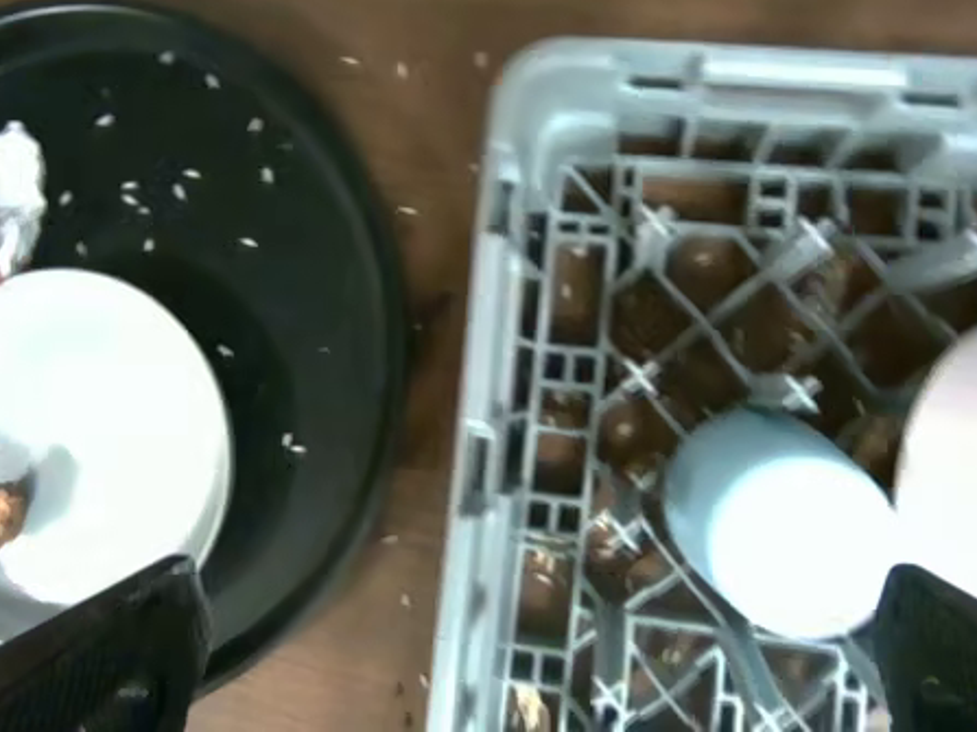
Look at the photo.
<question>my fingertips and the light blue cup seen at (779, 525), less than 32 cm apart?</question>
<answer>yes</answer>
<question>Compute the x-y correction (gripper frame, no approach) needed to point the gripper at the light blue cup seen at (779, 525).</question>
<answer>right 7.6 cm and down 7.2 cm</answer>
